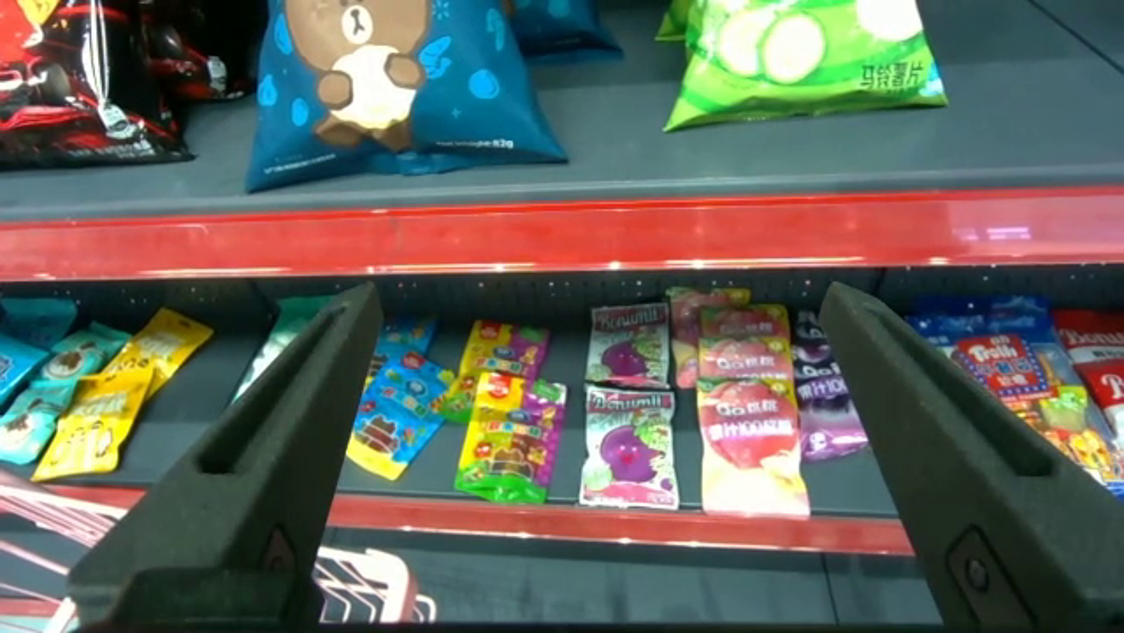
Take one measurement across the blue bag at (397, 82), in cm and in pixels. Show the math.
True span ≈ 16.6 cm
Edge pixels: (259, 96), (525, 70)
Span in the image = √((525 - 259)² + (96 - 70)²) = 267 px
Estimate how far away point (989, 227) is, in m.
0.311
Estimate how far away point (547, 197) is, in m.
0.339
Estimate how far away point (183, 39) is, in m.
0.476
